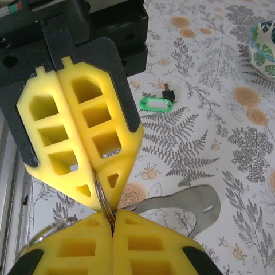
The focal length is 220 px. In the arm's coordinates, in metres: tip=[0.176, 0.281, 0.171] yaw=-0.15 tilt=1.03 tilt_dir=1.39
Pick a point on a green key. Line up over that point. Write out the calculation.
Green key: at (155, 103)
Spot straight below the gripper: (104, 260)
Offset right in the picture ≈ 0.075 m
Offset up in the picture ≈ 0.202 m
Picture right, in the arm's axes = (cos(yaw), sin(yaw)) = (cos(-0.15), sin(-0.15)) = (0.989, -0.149)
Picture up, in the arm's axes = (-sin(yaw), cos(yaw)) = (0.149, 0.989)
Move = offset right × picture right + offset up × picture up = 0.075 × (0.989, -0.149) + 0.202 × (0.149, 0.989) = (0.104, 0.189) m
Target = tip + move = (0.176, 0.281) + (0.104, 0.189) = (0.280, 0.470) m
Length of the move = √(0.104² + 0.189²) = 0.216 m
Already lined up (within 0.02 m)? 0.216 ≥ 0.02, so no
